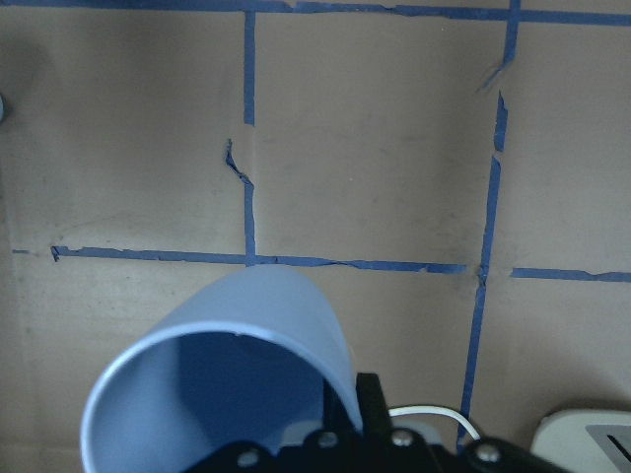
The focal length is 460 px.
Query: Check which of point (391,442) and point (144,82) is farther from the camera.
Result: point (144,82)
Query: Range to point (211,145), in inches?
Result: 17.2
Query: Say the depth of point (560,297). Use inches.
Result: 18.2
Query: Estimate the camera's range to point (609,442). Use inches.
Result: 17.4
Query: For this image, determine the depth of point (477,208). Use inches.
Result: 17.5
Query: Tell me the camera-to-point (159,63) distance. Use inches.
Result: 16.6
